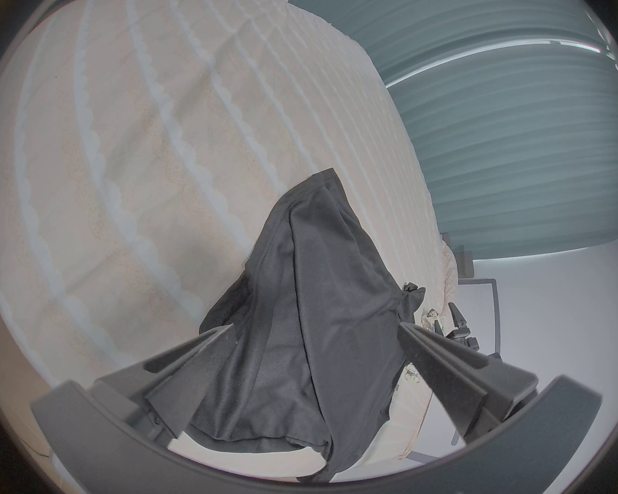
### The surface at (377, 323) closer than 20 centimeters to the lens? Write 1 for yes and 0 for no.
0

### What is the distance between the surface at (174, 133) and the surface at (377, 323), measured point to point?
approx 427 millimeters

